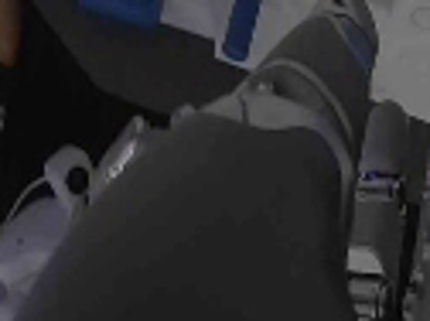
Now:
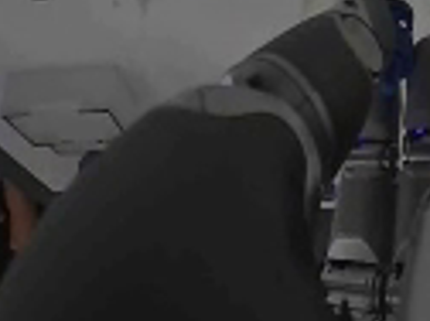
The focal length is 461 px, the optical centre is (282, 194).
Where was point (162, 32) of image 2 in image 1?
out of view
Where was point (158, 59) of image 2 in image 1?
out of view
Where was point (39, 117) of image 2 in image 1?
out of view
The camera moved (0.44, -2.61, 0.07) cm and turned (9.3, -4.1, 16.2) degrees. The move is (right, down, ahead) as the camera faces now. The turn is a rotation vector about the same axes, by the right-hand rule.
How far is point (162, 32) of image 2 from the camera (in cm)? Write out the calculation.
In image 1: out of view, so can't triangulate
Estimated depth ≈ 20.5 cm
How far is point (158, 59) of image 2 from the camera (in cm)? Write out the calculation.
In image 1: out of view, so can't triangulate
Estimated depth ≈ 22.4 cm
